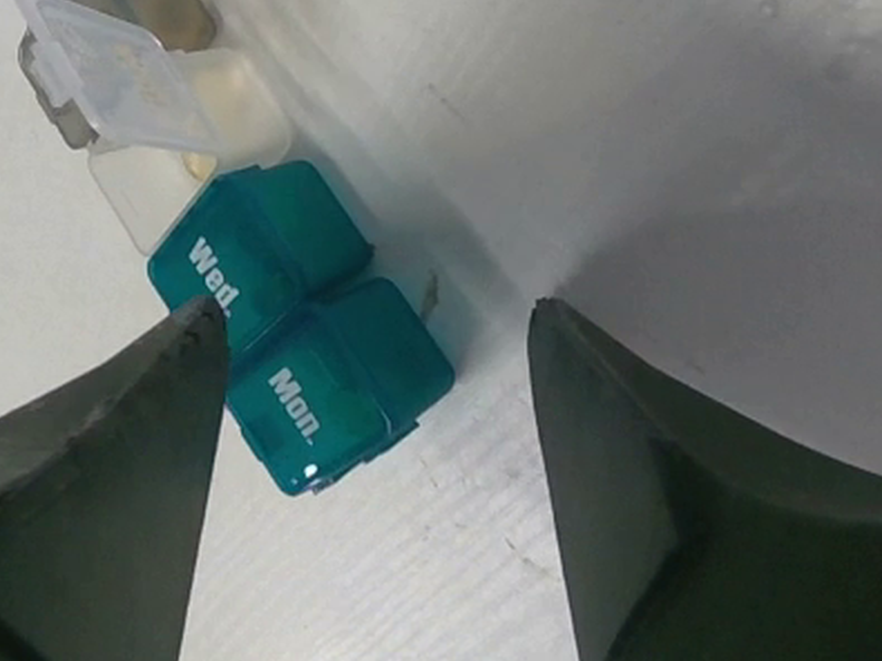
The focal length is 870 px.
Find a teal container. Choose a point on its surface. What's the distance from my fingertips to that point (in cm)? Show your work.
Where the fingertips would meet: at (378, 315), depth ≈ 14.9 cm
Teal container: at (266, 237), depth ≈ 15.9 cm
Ahead = object depth − fingertip depth = 15.9 − 14.9 = 1.0 cm
Right of the fingertips ≈ -2.1 cm
Down from the fingertips ≈ -1.3 cm
Distance = √(ahead² + right² + down²) = √(1.0² + (-2.1)² + (-1.3)²) = 2.7 cm
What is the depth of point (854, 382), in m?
0.124
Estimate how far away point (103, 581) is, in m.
0.085
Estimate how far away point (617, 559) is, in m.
0.095
